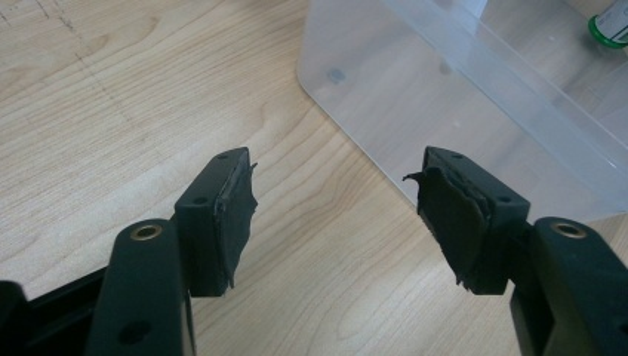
more distant: the spot at (268, 48) or the spot at (219, 152)	The spot at (268, 48).
the spot at (338, 318) compared to the spot at (339, 103), nearer	The spot at (338, 318).
camera-to-spot at (590, 152) distance	10.2 centimetres.
distance camera to the spot at (376, 149)	19.3 centimetres.
the spot at (430, 242) z-depth	18.9 centimetres.
